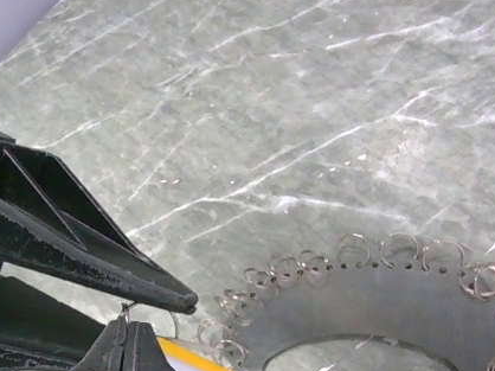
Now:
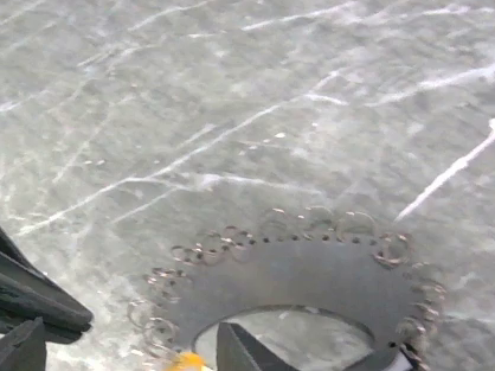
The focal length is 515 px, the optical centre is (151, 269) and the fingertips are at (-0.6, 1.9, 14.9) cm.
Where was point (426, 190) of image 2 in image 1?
out of view
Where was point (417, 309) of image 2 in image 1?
out of view
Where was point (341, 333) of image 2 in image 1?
[423, 368]
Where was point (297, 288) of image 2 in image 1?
[376, 318]
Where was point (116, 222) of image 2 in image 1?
[189, 241]
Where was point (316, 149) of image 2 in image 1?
[401, 173]
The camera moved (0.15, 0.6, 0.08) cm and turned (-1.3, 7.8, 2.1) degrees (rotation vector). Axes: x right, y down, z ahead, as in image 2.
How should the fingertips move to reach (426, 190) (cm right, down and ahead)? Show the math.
Match in image 1: out of view, so can't triangulate
Depth by eye ≈ 32.2 cm
Right of the camera ≈ 17.4 cm
Down from the camera ≈ -5.0 cm
From the fingertips = (right, down, depth) - fingertips = (17.4, -5.0, 32.2) - (-0.6, 1.9, 14.9) = (18.0, -6.9, 17.3) cm
Between the fingers? no
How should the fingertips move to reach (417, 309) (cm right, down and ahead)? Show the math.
Match in image 1: out of view, so can't triangulate
Depth by eye ≈ 30.5 cm
Right of the camera = (x - centre x) · depth / focal length = (417 - 151) · 30.5 / 515 = 15.8 cm
Down from the camera = (y - centre y) · depth / focal length = (309 - 269) · 30.5 / 515 = 2.4 cm
From the fingertips = (right, down, depth) - fingertips = (15.8, 2.4, 30.5) - (-0.6, 1.9, 14.9) = (16.4, 0.5, 15.6) cm
Between the fingers? no
